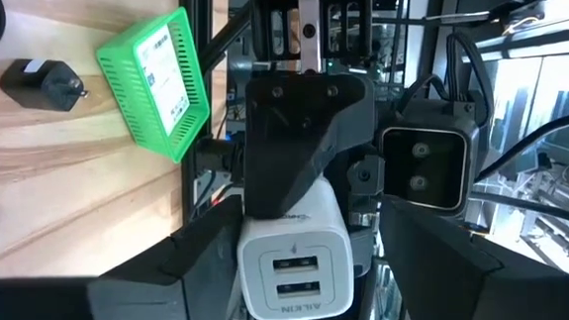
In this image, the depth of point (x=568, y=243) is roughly 263.2 cm.
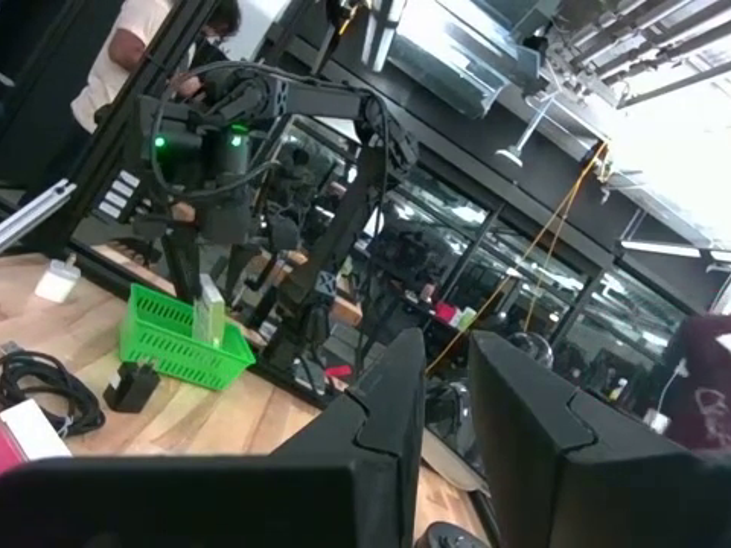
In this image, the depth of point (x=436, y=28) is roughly 356.1 cm.
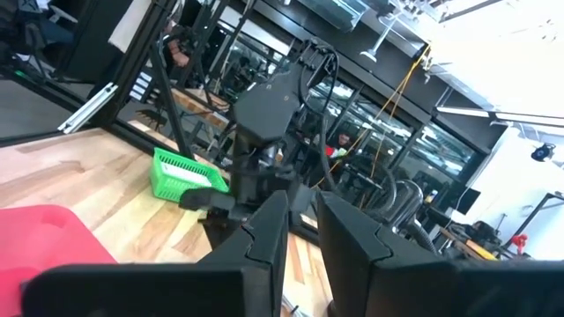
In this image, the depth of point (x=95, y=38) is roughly 280.6 cm.
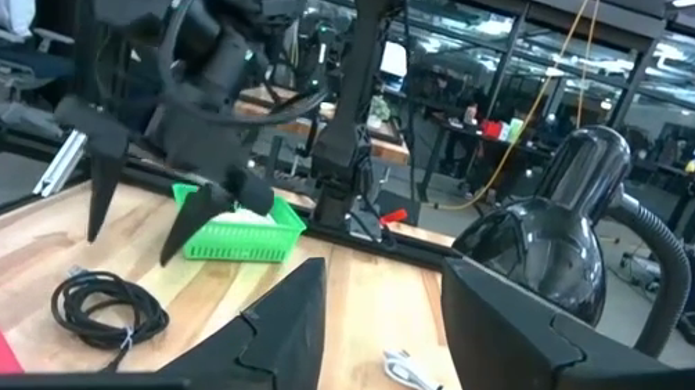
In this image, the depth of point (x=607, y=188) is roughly 35.7 cm.
